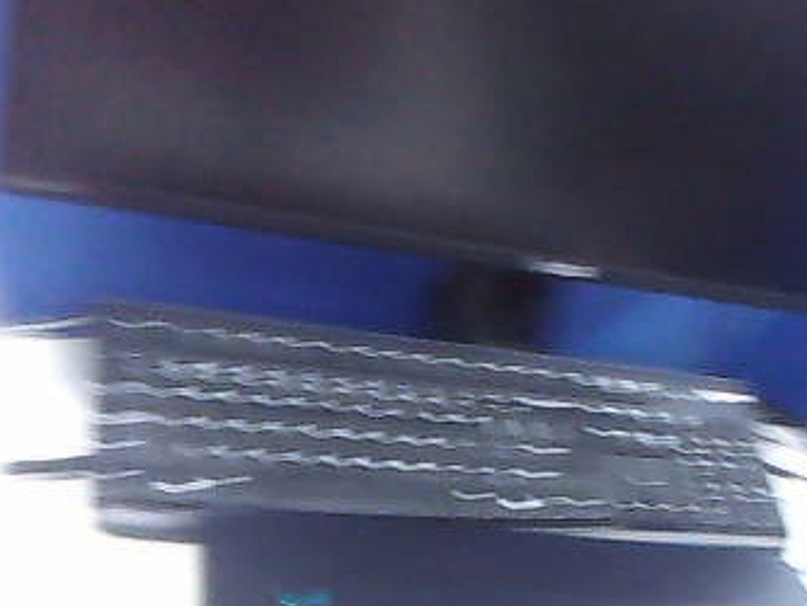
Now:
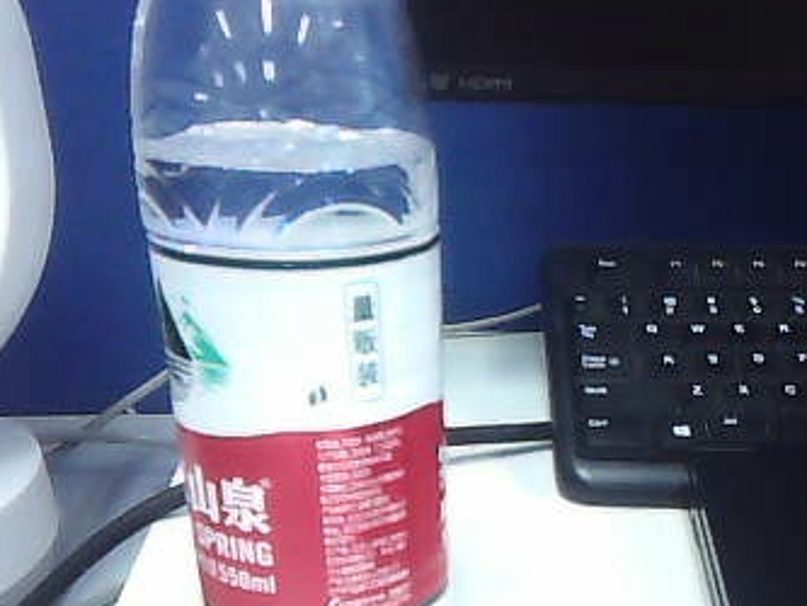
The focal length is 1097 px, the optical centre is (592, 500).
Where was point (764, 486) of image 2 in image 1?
[248, 547]
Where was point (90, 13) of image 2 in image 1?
out of view
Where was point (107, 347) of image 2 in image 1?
out of view
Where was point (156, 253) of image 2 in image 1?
out of view
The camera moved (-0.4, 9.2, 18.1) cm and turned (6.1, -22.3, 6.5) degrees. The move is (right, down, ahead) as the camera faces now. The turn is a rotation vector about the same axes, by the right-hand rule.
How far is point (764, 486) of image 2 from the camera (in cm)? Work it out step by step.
In image 1: (248, 547)
Lens distortion: small
Without the rotation = (248, 547) rotated by (-6.1, 22.3, -6.5) degrees = (698, 675)
Shift in y = 675 - 486 = 189 px
Pixels from centre = 675 - 500 = 175 px
Depth = (focal length * move down - pixels from centre * move ahead) / shift = (1097 * 9.2 - 175 * 18.1) / 189 = (10092.4 - 3167.5) / 189 = 6924.9 / 189 = 36.6 cm
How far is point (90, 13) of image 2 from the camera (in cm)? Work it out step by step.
In image 1: out of view, so can't triangulate
Depth by eye ~ 52.5 cm
